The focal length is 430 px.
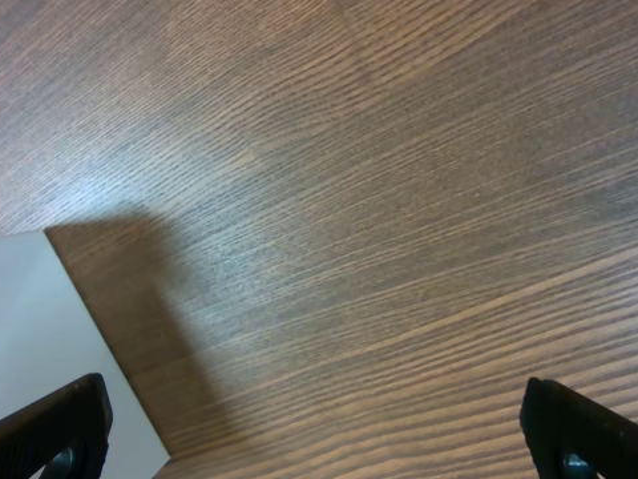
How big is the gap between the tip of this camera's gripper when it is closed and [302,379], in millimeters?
178

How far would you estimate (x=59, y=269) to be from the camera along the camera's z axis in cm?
29.7

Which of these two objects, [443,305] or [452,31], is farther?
[443,305]

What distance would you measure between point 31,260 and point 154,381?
11.4 cm

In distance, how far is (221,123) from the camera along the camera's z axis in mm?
248

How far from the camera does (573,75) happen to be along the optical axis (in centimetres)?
19.2

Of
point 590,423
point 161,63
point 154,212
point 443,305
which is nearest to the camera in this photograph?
point 590,423

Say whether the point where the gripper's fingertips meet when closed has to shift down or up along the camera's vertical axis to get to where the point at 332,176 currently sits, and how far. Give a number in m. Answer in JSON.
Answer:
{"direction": "up", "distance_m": 0.069}

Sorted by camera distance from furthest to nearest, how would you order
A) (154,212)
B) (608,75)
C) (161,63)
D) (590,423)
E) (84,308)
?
1. (84,308)
2. (154,212)
3. (161,63)
4. (608,75)
5. (590,423)

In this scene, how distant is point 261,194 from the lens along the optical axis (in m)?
0.25

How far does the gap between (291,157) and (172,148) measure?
0.252 feet

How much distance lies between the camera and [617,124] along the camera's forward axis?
19.0cm

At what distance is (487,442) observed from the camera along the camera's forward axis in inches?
9.37

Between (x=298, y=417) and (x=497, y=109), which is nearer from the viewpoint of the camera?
(x=497, y=109)

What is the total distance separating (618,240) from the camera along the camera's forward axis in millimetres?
199

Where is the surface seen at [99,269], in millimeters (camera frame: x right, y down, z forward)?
(-149, 20, 295)

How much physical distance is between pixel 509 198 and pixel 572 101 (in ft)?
0.17

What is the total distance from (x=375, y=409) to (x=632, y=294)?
0.484 ft

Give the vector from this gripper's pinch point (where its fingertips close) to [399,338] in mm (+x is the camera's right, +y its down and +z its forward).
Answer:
(44, 21, 147)

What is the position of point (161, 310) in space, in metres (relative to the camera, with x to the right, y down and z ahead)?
(-0.104, 0.047, 0.286)

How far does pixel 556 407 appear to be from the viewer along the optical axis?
0.08m

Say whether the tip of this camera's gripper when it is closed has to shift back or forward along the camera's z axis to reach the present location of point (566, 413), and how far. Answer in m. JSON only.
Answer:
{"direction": "back", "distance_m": 0.017}

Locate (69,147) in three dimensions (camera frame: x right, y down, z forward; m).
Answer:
(-0.162, -0.060, 0.282)

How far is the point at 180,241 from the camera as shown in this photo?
0.891ft

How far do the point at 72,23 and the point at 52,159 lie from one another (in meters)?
0.09

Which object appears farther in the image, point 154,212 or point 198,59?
point 154,212

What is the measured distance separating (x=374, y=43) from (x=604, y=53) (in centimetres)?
10.4
